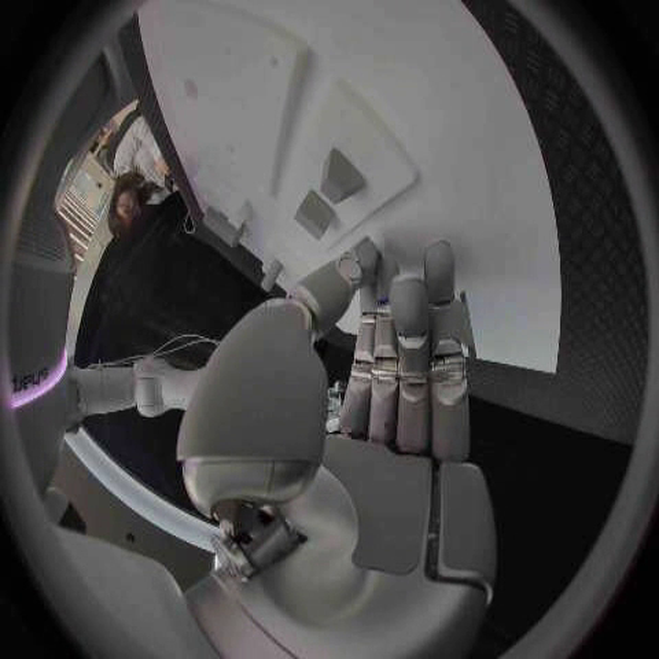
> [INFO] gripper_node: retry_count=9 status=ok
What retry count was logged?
9 retries
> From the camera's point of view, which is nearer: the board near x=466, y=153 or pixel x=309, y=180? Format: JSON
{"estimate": "board near x=466, y=153"}
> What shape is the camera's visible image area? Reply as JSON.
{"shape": "round"}
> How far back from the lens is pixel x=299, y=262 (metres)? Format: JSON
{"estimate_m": 0.222}
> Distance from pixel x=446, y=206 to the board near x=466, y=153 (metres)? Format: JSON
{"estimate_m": 0.026}
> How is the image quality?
The image is dim and a little soft, with strong fisheye distortion and dark corners.
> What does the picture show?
A fisheye view of a grey robotic hand reaching over a white surface that holds small grey blocks, with a person in the background.
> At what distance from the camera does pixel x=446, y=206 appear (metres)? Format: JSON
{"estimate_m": 0.074}
